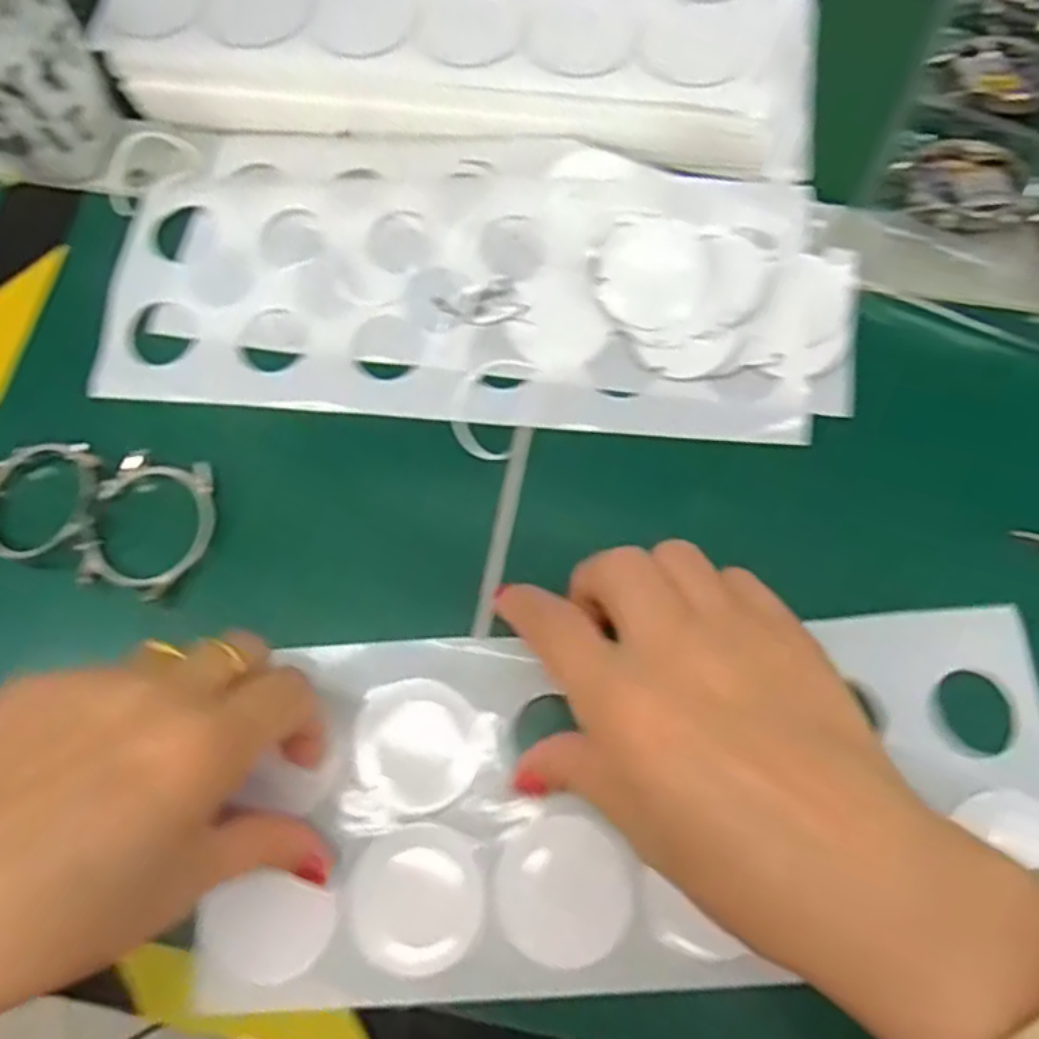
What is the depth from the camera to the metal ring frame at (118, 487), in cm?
30.2
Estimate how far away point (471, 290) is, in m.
0.33
